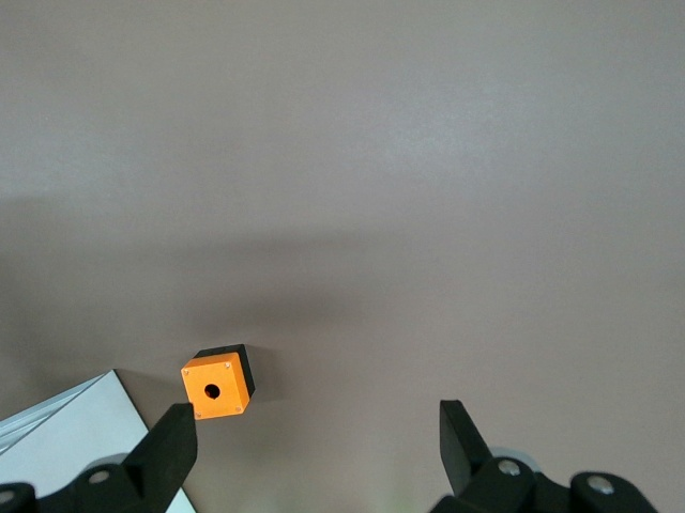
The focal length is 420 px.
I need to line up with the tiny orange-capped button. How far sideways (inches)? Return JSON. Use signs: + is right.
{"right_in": -6.2}

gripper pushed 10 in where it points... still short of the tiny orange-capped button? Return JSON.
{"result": true}

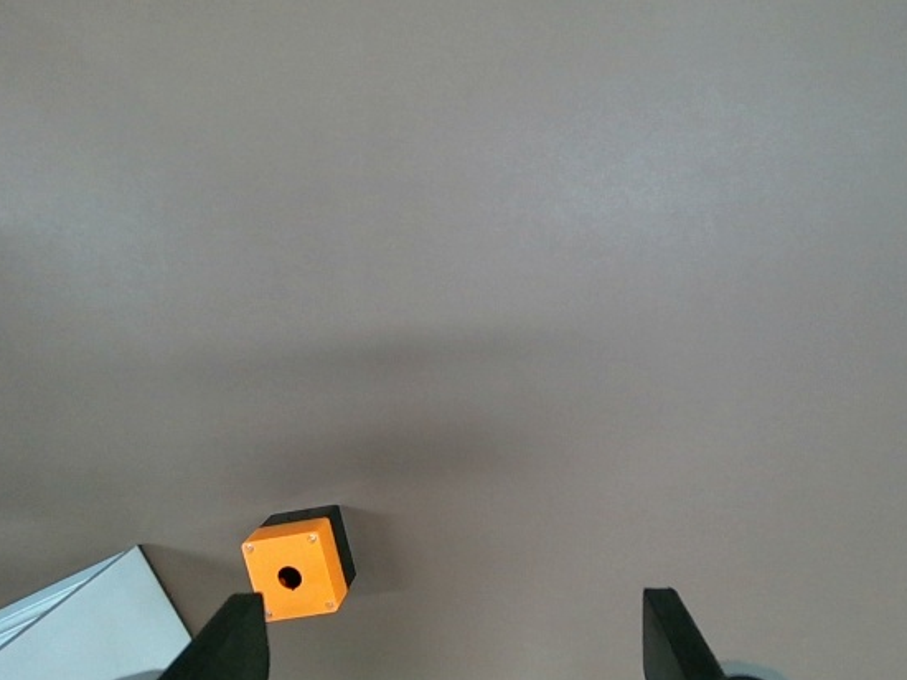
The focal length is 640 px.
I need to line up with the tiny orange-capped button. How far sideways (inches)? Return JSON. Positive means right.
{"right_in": -6.3}

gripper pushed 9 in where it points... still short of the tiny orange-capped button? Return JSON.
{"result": true}

